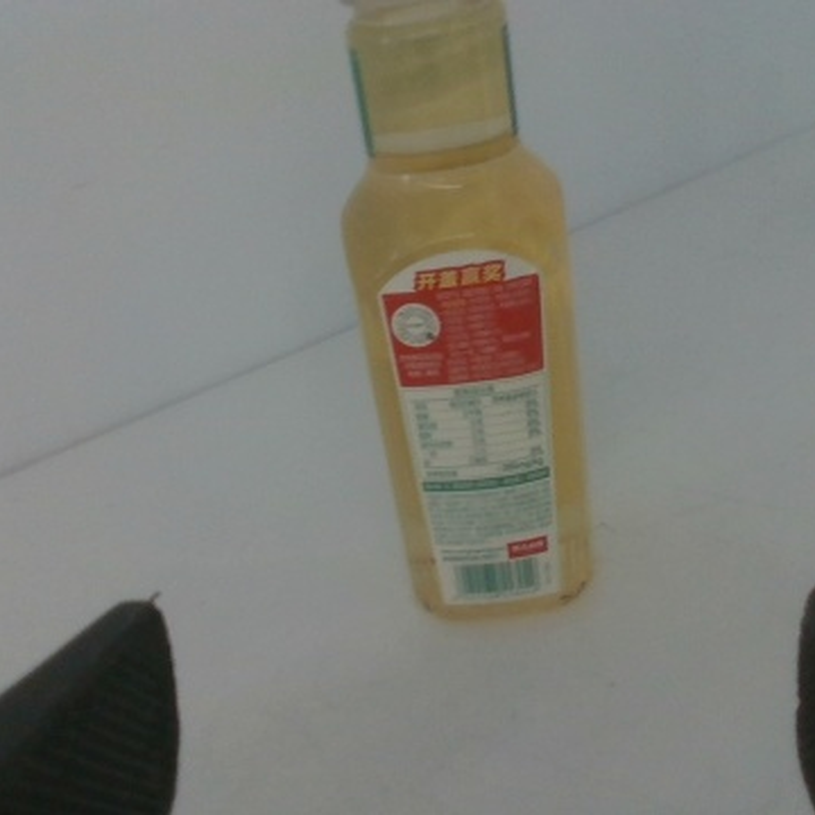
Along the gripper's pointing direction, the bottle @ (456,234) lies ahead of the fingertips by 14.9 centimeters.
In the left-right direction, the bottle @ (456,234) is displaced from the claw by 0.2 centimeters left.
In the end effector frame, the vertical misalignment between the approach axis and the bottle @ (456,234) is 2.2 centimeters up.
